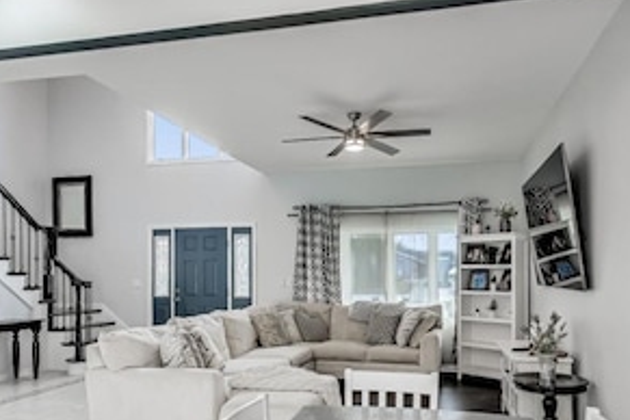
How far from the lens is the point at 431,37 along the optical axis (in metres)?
3.65

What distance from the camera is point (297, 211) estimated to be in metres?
8.15

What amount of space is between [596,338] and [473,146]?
342cm

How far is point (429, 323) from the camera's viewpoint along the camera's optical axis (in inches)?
252

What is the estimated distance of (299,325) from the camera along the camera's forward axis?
22.7 feet

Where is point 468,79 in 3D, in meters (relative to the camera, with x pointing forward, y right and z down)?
(4.39, 1.12, -0.92)

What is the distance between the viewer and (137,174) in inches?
362

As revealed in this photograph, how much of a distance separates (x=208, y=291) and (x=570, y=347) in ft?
18.3

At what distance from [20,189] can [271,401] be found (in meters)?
6.85

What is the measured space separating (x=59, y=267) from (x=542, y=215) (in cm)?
653

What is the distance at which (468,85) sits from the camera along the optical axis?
454 centimetres

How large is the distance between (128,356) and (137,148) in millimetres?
5713

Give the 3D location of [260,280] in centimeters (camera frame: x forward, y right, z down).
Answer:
(831, -76, 102)

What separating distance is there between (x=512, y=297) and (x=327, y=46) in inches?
161

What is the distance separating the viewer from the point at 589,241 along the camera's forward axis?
3724 millimetres

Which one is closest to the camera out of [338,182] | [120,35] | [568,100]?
[120,35]

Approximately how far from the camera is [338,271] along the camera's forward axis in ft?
26.1

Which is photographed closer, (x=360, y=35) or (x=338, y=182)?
(x=360, y=35)

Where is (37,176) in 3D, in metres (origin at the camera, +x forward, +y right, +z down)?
(9.30, -4.24, -0.47)

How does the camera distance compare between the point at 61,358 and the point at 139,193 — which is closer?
the point at 61,358

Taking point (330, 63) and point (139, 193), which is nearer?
point (330, 63)

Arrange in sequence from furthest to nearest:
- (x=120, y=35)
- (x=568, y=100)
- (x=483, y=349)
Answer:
1. (x=483, y=349)
2. (x=568, y=100)
3. (x=120, y=35)

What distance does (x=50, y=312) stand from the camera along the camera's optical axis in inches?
301
